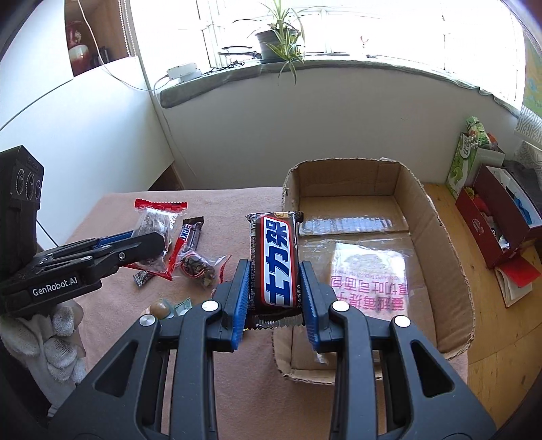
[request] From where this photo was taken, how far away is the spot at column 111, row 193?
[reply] It's roughly 47.9 centimetres from the lens.
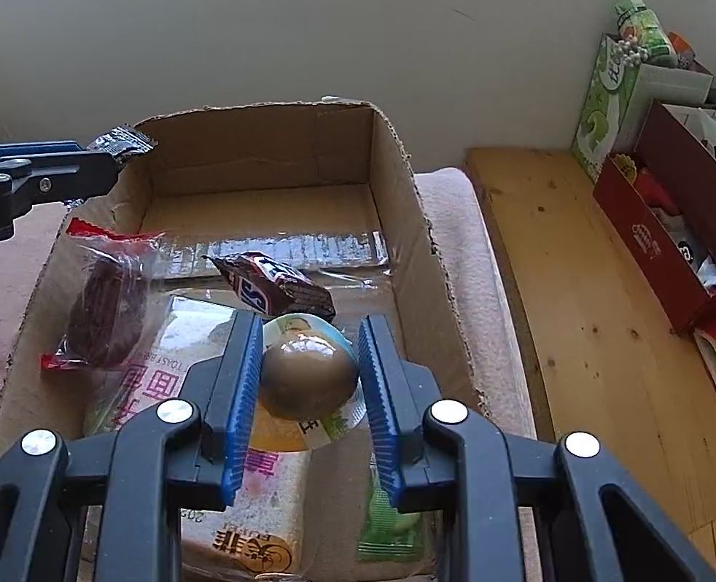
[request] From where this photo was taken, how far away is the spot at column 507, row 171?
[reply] It's roughly 72.9 centimetres from the lens.
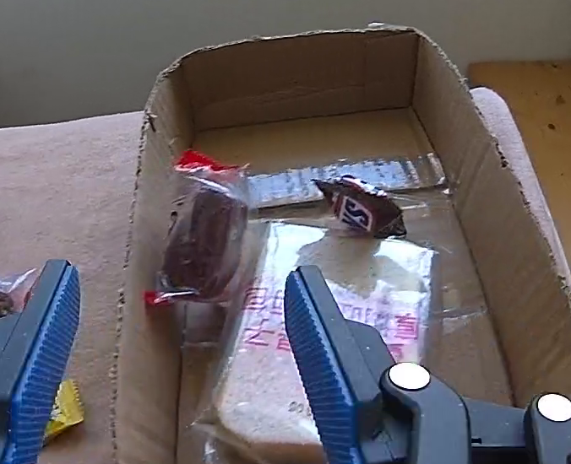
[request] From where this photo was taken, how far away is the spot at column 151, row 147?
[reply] It's roughly 26.4 centimetres from the lens.
